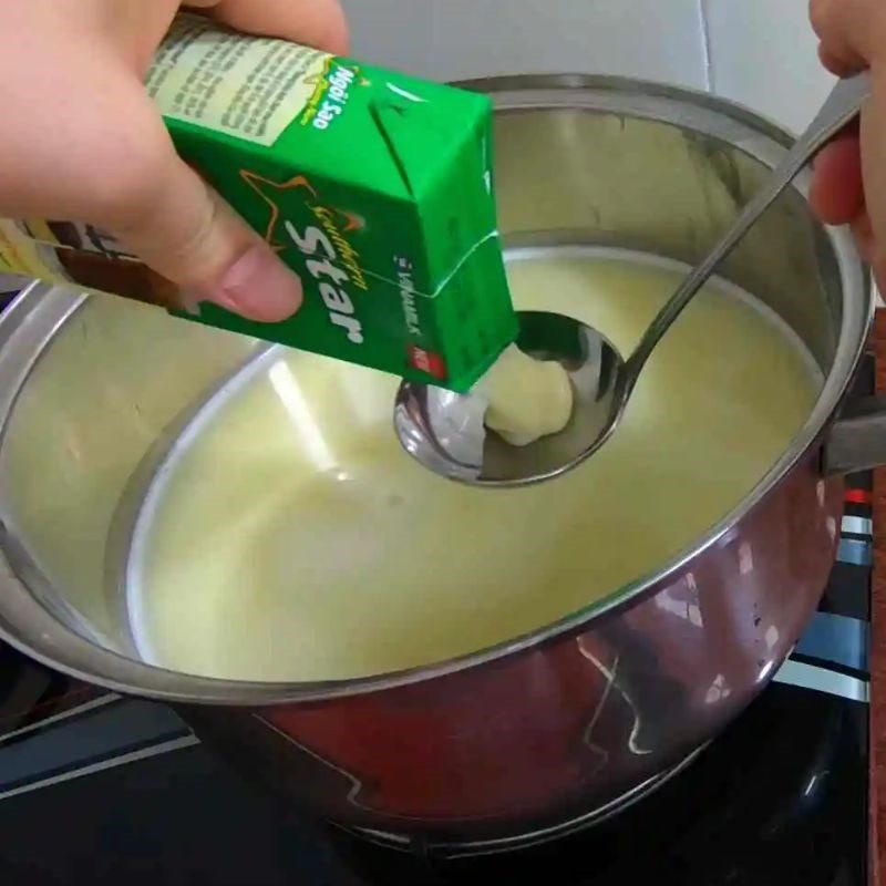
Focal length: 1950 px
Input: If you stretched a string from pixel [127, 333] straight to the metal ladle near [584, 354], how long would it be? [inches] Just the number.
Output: 5.8
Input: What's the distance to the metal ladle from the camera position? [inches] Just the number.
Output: 23.6
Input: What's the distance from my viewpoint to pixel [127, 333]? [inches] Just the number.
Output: 24.6
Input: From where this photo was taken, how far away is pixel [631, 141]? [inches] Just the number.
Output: 23.5
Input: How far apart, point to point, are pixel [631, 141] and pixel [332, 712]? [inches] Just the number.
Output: 9.2
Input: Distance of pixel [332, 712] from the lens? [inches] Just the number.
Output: 17.3
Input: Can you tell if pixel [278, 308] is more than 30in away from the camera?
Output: nope
